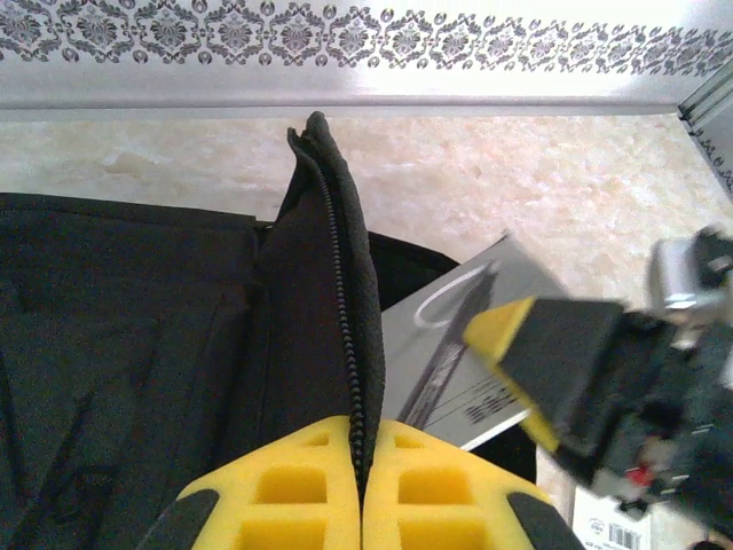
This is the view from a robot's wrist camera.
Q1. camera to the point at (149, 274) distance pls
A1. The depth is 32.5 cm.

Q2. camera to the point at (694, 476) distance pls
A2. The depth is 15.9 cm.

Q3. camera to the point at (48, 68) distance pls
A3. The depth is 41.8 cm.

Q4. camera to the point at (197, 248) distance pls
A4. The depth is 33.4 cm.

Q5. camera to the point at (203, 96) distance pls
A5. The depth is 48.4 cm.

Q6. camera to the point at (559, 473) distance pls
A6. The depth is 39.4 cm.

